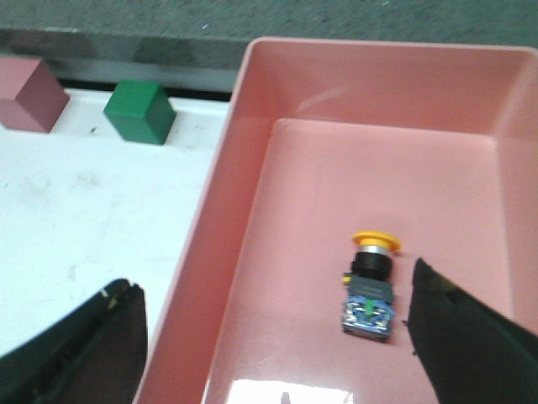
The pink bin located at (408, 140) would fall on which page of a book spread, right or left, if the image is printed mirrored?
left

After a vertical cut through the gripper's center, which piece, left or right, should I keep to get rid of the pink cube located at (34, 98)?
right

